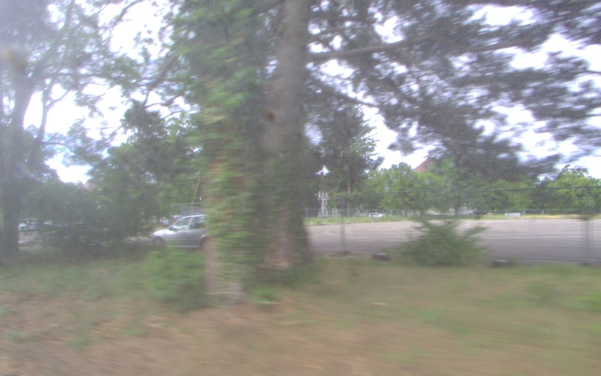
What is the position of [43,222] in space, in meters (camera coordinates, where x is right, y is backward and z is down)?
(-7.99, -12.76, 1.05)

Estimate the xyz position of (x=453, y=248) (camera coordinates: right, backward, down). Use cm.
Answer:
(360, -927, 137)

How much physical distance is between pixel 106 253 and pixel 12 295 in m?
6.52

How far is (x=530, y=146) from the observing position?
842cm

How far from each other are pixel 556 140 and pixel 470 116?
131 inches

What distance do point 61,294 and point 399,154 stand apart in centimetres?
1022

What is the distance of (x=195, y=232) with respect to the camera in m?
14.5

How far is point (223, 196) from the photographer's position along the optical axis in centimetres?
481

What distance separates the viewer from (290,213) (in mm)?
7120

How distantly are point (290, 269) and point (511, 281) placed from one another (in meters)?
3.80

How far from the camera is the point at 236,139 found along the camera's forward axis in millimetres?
4886

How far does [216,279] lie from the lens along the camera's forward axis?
4.95m

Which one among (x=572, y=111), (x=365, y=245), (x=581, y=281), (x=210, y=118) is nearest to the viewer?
(x=210, y=118)

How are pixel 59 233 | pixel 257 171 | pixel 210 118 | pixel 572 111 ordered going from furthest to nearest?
1. pixel 59 233
2. pixel 572 111
3. pixel 257 171
4. pixel 210 118

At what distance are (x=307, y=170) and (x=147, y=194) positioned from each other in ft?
18.7

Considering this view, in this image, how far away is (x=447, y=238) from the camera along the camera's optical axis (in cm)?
978

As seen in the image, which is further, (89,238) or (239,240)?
(89,238)

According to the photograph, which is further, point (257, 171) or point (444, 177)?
point (444, 177)

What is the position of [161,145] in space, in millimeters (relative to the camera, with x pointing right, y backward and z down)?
(-3982, -11796, -1162)

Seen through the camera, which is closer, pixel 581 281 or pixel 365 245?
pixel 581 281

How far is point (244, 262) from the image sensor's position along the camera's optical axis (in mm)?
4858

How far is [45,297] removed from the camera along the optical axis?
623 cm

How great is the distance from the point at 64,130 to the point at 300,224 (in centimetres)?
1109
